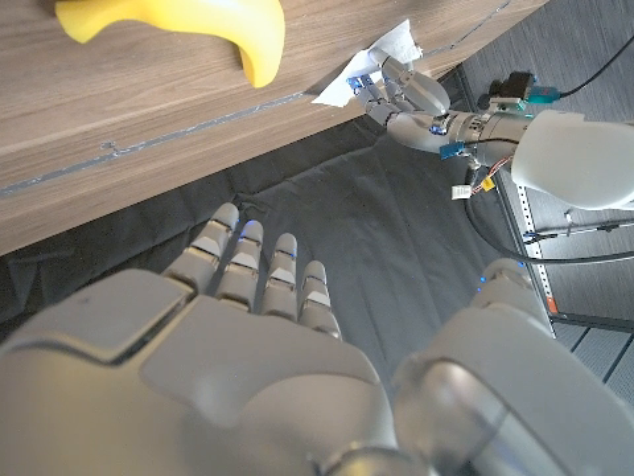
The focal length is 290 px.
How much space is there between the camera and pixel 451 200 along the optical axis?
0.920 m

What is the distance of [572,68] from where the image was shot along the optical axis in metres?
1.521

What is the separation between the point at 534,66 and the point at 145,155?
6.539 feet

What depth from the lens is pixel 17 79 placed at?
173 mm

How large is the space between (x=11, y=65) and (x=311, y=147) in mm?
612

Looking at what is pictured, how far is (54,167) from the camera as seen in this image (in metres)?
0.285

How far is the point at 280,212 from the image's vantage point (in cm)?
69.2

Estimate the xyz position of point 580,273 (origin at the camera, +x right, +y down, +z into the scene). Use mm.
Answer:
(1637, 204, 1887)

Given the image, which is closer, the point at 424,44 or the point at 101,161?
the point at 101,161

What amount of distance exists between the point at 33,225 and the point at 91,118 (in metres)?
0.277

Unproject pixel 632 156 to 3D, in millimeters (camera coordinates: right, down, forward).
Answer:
(252, -60, 248)

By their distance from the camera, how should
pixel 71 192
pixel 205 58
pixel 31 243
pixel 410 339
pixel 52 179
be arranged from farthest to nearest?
pixel 410 339 > pixel 31 243 > pixel 71 192 > pixel 52 179 > pixel 205 58

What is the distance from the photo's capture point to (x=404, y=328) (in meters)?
0.804

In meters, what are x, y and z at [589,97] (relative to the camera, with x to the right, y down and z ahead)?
(1.340, -0.638, 1.521)

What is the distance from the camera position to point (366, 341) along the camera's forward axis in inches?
29.74

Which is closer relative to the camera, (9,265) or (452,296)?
(9,265)

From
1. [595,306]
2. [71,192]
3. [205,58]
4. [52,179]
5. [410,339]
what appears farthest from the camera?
[595,306]

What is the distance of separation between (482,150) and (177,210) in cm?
53.9

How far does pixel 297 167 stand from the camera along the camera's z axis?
0.722m

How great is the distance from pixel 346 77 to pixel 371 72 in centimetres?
4.1

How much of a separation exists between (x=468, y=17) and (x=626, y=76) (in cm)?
151.5

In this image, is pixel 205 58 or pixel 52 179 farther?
pixel 52 179

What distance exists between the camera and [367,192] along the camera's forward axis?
0.800 m
